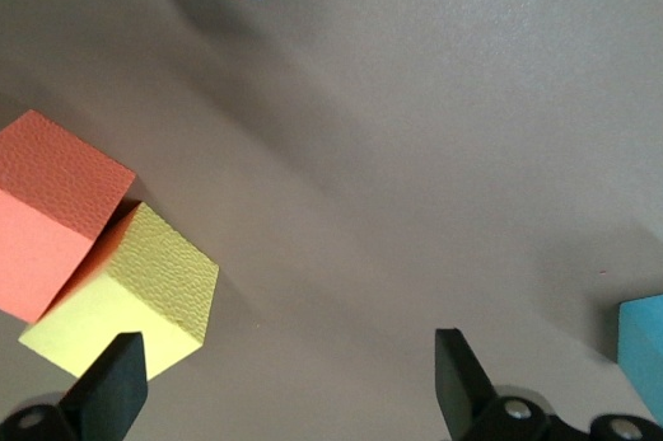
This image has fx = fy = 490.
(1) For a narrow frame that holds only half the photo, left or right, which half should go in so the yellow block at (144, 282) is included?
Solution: left
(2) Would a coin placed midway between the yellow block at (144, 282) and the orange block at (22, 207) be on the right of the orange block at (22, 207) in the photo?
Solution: yes
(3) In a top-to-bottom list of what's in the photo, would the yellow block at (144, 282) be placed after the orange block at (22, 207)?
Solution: yes
